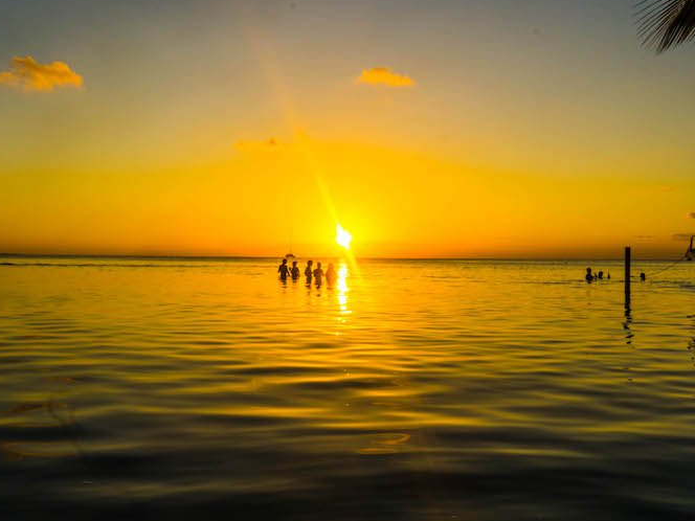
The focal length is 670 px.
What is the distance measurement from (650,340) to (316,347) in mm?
8515

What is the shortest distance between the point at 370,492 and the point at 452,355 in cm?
898

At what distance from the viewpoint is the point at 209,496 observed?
538 centimetres

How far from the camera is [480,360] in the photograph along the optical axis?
1340cm

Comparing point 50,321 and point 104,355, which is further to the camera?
point 50,321

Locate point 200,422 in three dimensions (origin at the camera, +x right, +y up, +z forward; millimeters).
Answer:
(-1720, -1902, 8125)

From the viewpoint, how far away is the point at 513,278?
72.5 m

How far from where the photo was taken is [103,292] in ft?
131

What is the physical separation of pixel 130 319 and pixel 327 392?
14.2m

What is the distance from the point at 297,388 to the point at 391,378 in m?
1.80

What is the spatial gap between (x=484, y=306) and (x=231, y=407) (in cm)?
2263

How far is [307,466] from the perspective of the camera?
621cm

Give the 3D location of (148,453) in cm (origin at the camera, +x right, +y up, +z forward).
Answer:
(-192, -187, 673)

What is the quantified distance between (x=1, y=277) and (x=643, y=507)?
68358 millimetres

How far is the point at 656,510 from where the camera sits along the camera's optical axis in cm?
489

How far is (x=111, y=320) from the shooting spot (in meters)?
22.1

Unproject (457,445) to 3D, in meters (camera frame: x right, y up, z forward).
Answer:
(1.15, -1.92, 6.97)

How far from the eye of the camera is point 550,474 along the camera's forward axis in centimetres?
586

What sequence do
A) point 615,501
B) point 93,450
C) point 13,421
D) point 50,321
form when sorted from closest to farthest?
1. point 615,501
2. point 93,450
3. point 13,421
4. point 50,321

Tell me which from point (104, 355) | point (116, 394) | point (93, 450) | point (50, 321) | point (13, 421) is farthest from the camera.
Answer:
point (50, 321)

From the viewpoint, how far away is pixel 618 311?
2669 cm

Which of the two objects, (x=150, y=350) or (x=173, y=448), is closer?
(x=173, y=448)

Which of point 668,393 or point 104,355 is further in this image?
point 104,355
